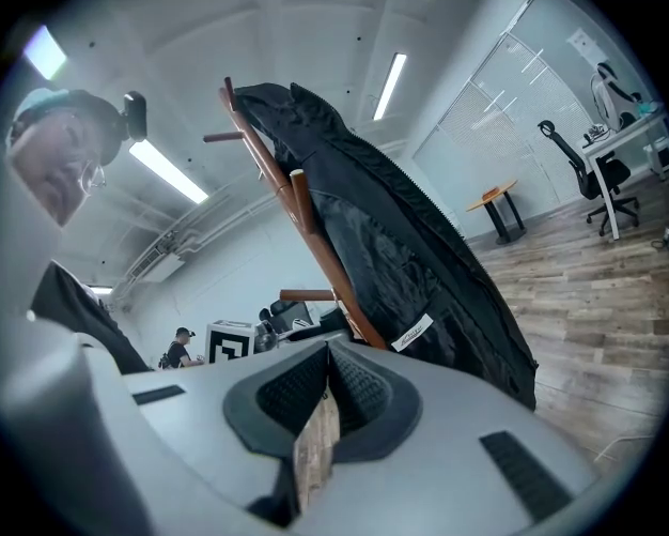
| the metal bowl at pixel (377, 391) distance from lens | no metal bowl in this image |
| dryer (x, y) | not in view |
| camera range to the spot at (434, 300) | 168 millimeters |
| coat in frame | yes |
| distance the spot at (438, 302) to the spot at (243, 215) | 3209 millimeters |
